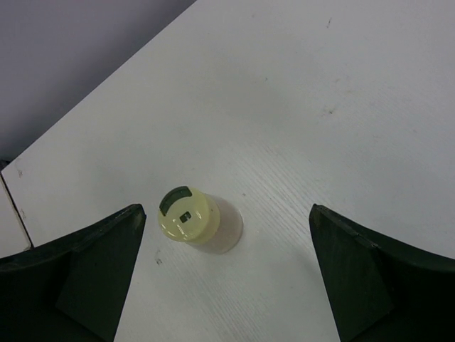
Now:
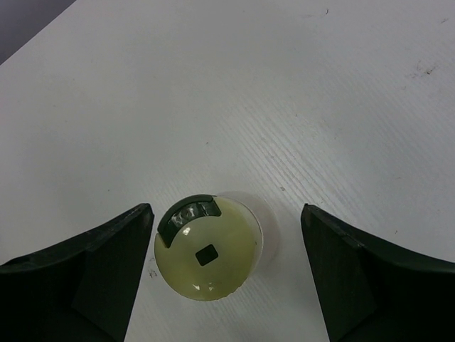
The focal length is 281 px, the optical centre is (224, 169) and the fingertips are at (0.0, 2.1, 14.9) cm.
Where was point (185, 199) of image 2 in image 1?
[173, 189]
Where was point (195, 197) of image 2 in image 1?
[179, 187]
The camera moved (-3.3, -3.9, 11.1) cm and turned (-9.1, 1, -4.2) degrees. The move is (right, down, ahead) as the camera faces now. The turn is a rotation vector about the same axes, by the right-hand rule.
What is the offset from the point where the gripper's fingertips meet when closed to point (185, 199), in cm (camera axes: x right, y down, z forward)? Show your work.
Match in image 1: (173, 189)
Lens distortion: small
Corrected for the turn = (173, 189) rotated by (9.1, -1, 4.2) degrees = (168, 140)
Shift in y = 140 − 199 = -59 px
Pixels from centre = 140 − 169 = -29 px
Depth = (focal length × move down − pixels from centre × move ahead) / shift = (281 × (-3.9) − (-29) × 11.1) / (-59) = (-1095.9 − (-321.9)) / (-59) = -774 / (-59) = 13.1 cm
Right of the camera = (x − centre x) × depth / focal length = (185 − 224) × 13.1 / 281 = -1.8 cm
Down from the camera = (y − centre y) × depth / focal length = (199 − 169) × 13.1 / 281 = 1.4 cm
Offset = (right, down, depth) − fingertips = (-1.8, 1.4, 13.1) − (0.0, 2.1, 14.9) = (-1.8, -0.7, -1.8) cm
Would closing now pinch that exact spot? maybe
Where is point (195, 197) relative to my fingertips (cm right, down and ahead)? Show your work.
Match in image 1: (179, 187)
Lens distortion: small
Corrected for the turn = (179, 187) rotated by (9.1, -1, 4.2) degrees = (174, 139)
Shift in y = 139 − 197 = -58 px
Pixels from centre = 139 − 169 = -30 px
Depth = (focal length × move down − pixels from centre × move ahead) / shift = (281 × (-3.9) − (-30) × 11.1) / (-58) = (-1095.9 − (-333)) / (-58) = -762.9 / (-58) = 13.2 cm
Right of the camera = (x − centre x) × depth / focal length = (195 − 224) × 13.2 / 281 = -1.4 cm
Down from the camera = (y − centre y) × depth / focal length = (197 − 169) × 13.2 / 281 = 1.3 cm
Offset = (right, down, depth) − fingertips = (-1.4, 1.3, 13.2) − (0.0, 2.1, 14.9) = (-1.4, -0.8, -1.7) cm
Would closing now pinch that exact spot? no
